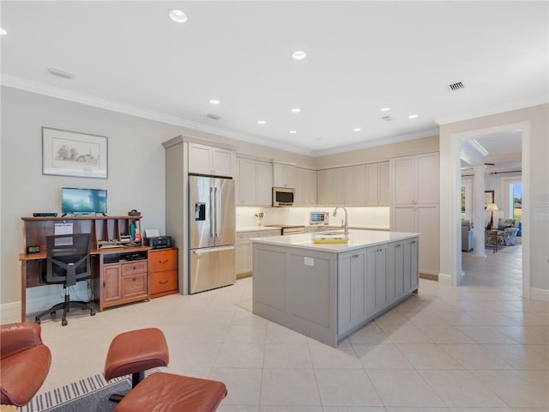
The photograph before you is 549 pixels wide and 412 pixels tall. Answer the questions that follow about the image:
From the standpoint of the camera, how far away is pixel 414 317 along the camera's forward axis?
3385mm

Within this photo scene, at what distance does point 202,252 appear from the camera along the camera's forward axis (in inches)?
174

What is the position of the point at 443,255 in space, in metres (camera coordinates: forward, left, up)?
(4.87, -3.04, -0.89)

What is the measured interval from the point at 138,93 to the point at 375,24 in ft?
10.1

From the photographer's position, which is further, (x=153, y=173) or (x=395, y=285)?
(x=153, y=173)

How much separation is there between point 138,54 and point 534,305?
19.4 feet

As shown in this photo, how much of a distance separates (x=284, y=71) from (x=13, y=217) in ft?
12.4

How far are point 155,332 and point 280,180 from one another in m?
4.90

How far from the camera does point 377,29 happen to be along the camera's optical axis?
239 centimetres

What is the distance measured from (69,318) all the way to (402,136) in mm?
6531

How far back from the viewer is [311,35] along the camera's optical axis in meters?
2.48

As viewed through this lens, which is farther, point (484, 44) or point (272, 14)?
point (484, 44)

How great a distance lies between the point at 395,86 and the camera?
11.5 ft

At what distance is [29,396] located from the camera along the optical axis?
1466 mm

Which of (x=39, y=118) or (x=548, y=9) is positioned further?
(x=39, y=118)

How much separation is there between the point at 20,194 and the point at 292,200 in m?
4.91

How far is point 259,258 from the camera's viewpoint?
3408 millimetres

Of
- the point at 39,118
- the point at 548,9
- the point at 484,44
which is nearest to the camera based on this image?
the point at 548,9

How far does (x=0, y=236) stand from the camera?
3268 mm

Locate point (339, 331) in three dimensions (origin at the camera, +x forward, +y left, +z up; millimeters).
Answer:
(2660, -638, -1238)

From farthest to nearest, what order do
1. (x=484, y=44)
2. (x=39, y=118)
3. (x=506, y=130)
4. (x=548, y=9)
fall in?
(x=506, y=130) > (x=39, y=118) > (x=484, y=44) > (x=548, y=9)

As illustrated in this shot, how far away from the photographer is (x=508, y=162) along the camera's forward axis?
956 cm

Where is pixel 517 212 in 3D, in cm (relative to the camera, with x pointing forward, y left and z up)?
(1041, -938, -25)
